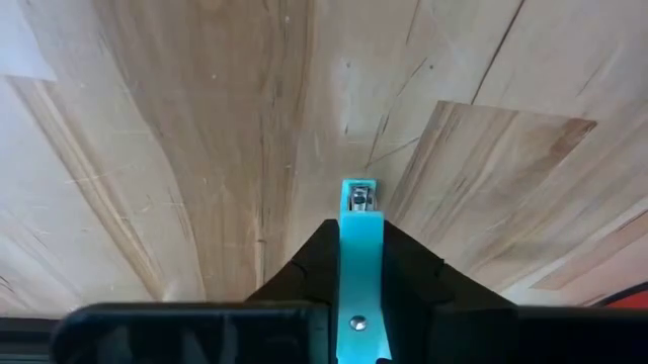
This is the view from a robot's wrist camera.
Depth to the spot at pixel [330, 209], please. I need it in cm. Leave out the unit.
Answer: 11.6
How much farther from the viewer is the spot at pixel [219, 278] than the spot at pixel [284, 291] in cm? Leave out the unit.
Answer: 8.8
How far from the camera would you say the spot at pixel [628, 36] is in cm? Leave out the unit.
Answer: 7.5
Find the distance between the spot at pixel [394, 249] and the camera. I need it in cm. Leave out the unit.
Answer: 8.3
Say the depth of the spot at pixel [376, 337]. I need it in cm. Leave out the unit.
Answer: 8.7
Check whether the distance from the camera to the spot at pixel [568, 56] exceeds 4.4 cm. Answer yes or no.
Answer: yes
